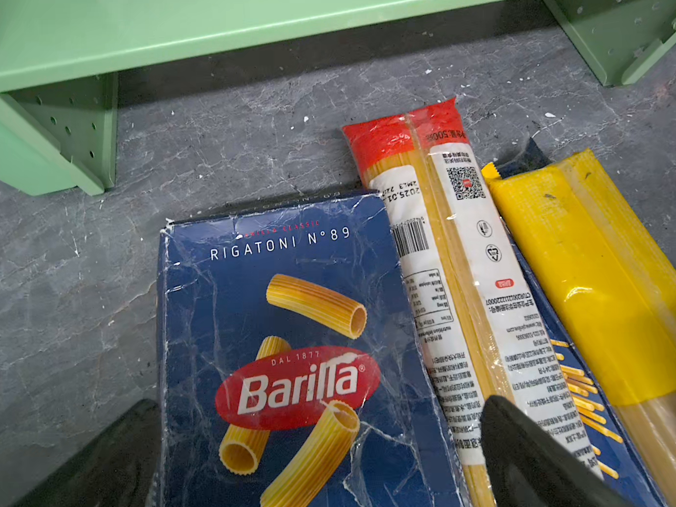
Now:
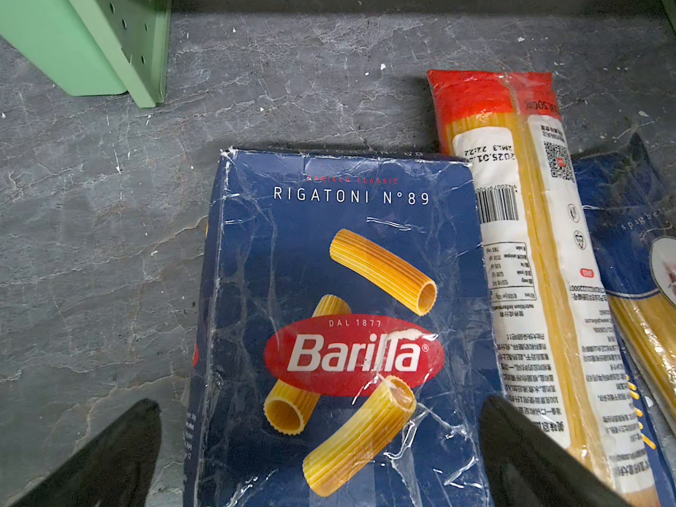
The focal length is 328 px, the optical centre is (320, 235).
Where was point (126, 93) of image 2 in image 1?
[77, 186]
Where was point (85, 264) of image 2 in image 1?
[50, 344]
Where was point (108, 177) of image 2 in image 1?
[68, 261]
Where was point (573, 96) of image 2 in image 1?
[482, 111]
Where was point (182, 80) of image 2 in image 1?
[129, 164]
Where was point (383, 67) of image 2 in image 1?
[306, 119]
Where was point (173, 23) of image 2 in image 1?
[119, 117]
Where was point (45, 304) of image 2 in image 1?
[14, 387]
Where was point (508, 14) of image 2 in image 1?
[414, 52]
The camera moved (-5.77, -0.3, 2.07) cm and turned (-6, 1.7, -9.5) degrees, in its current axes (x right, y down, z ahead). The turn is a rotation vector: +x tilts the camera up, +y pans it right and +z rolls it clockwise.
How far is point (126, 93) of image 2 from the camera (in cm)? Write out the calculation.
Match in image 1: (77, 186)
Lens distortion: small, but non-square pixels can throw off triangulation
Depth by eye ~ 26.3 cm
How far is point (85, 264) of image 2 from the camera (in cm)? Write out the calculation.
Match in image 1: (50, 344)
Lens distortion: small, but non-square pixels can throw off triangulation
Depth by eye ~ 22.4 cm
